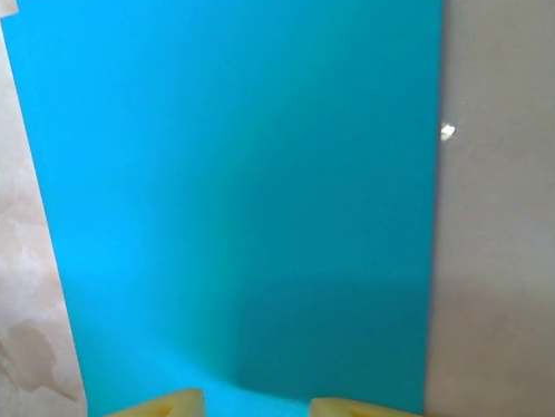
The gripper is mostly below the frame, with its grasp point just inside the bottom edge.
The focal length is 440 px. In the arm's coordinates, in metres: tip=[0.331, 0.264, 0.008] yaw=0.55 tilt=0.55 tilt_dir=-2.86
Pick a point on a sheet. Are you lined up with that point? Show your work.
Sheet: at (241, 172)
Where the gripper would land: (272, 401)
Error right in the image ~ -0.006 m
Error up in the image ~ 0.049 m
Image right, in the arm's axes = (cos(yaw), sin(yaw)) = (cos(0.55), sin(0.55)) = (0.853, 0.523)
Image up, in the arm's axes = (-sin(yaw), cos(yaw)) = (-0.523, 0.853)
Move = error right * image right + error up * image up = -0.006 * (0.853, 0.523) + 0.049 * (-0.523, 0.853) = (-0.031, 0.039) m
Goal = tip + move = (0.331, 0.264) + (-0.031, 0.039) = (0.300, 0.303) m
Length of the move = sqrt((-0.031)**2 + 0.039**2) = 0.050 m
Lined up (within 0.02 m)? 0.050 >= 0.02, so no
